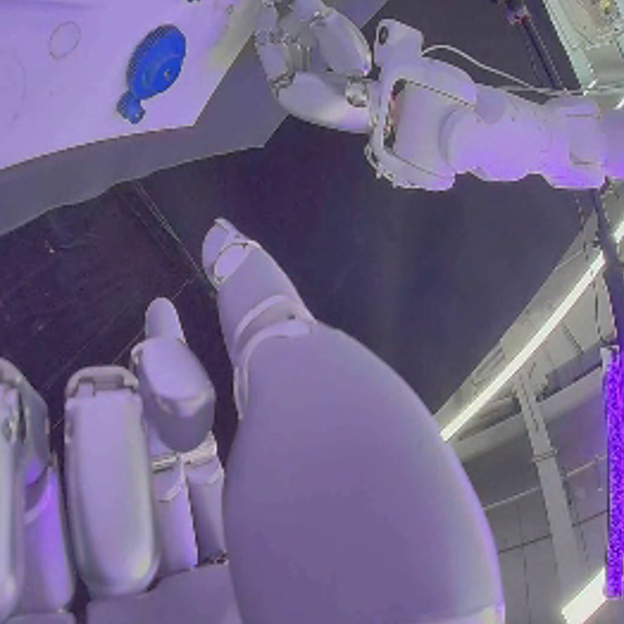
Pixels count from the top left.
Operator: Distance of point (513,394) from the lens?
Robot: 2727 mm.
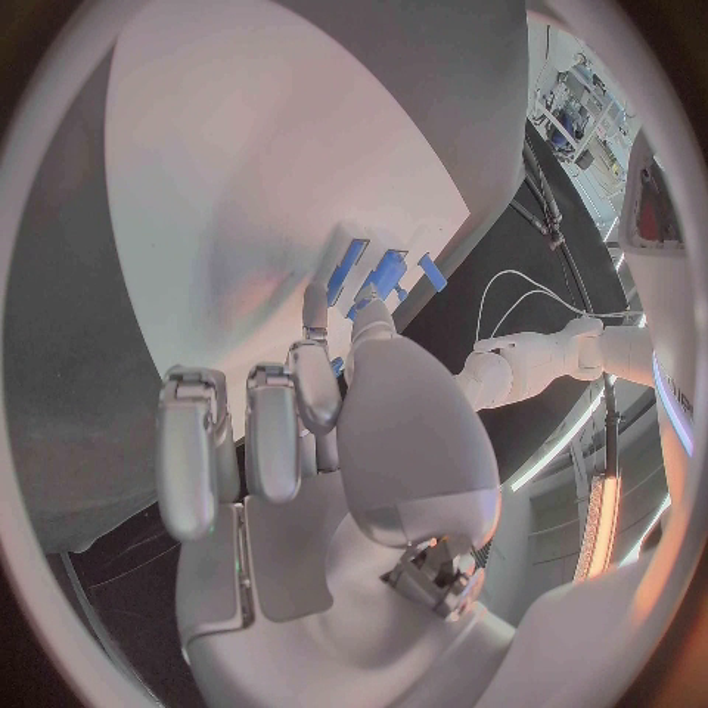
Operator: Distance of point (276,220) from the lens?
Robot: 82 mm.
